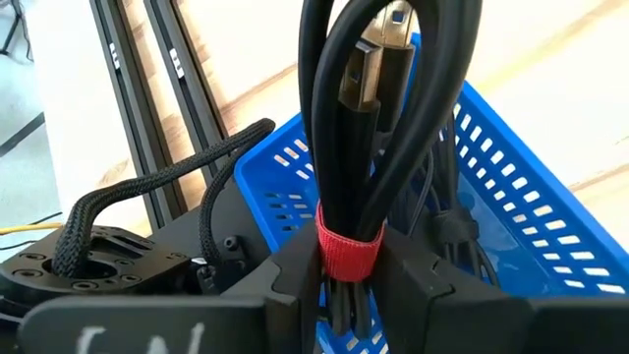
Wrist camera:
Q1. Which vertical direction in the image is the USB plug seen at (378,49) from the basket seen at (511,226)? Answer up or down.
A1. up

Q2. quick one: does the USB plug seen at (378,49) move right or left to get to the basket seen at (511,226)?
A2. right

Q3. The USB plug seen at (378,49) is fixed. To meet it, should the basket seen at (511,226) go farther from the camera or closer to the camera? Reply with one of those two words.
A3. closer

